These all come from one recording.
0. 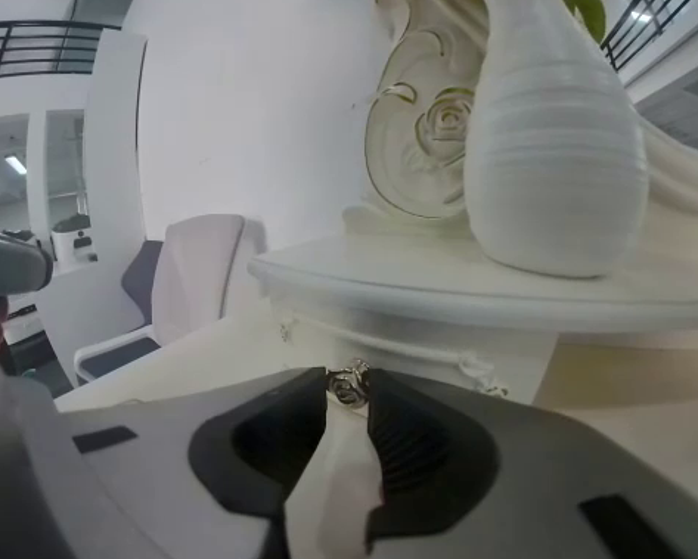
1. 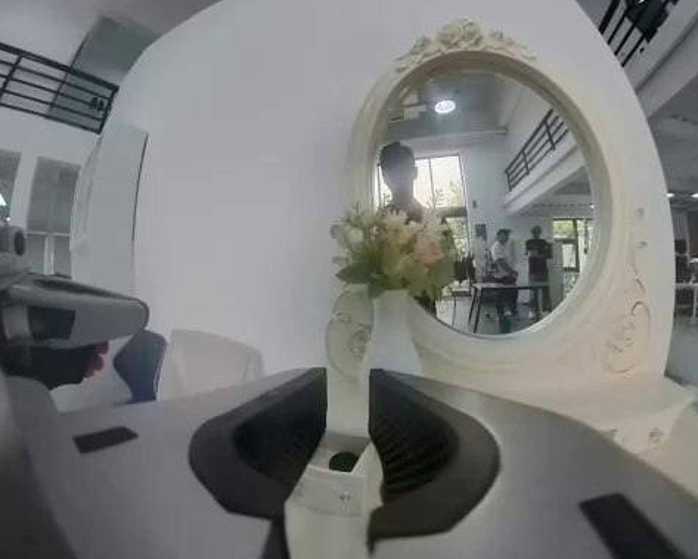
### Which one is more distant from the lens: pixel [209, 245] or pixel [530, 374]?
Pixel [209, 245]

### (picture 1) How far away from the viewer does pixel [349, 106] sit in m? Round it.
0.43 metres

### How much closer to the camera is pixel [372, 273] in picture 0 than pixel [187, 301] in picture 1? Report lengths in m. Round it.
0.58 metres

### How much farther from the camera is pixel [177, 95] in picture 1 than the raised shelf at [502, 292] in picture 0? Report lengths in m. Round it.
0.67 metres

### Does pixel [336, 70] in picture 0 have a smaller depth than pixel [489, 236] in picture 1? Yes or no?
Yes

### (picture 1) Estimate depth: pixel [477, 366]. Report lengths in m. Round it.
0.35 metres

